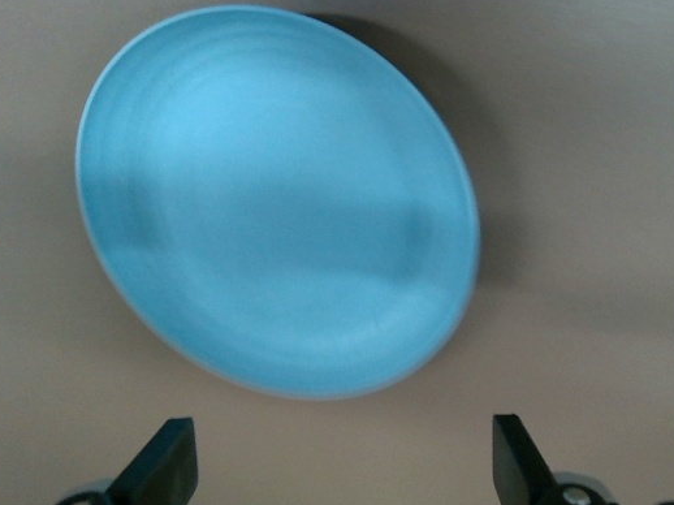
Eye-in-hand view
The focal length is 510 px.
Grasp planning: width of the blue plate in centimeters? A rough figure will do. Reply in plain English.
About 21 cm.
